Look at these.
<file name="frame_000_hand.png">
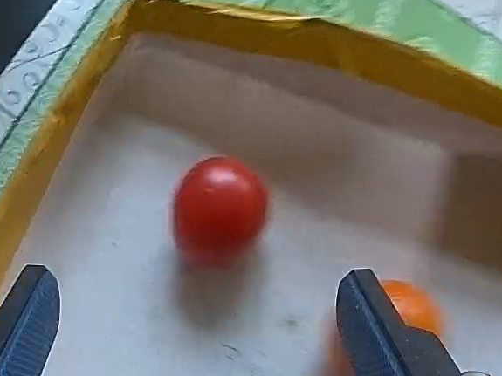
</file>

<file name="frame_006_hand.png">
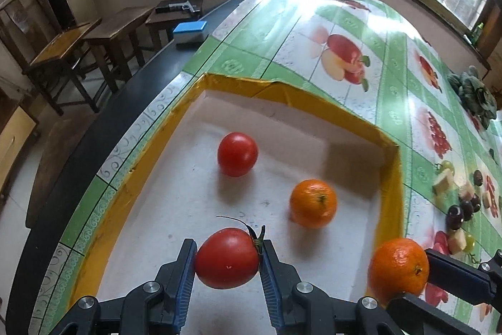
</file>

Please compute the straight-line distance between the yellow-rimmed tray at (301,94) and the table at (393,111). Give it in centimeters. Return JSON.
{"estimate_cm": 17.7}
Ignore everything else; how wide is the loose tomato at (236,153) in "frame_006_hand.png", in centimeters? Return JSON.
{"estimate_cm": 3.0}
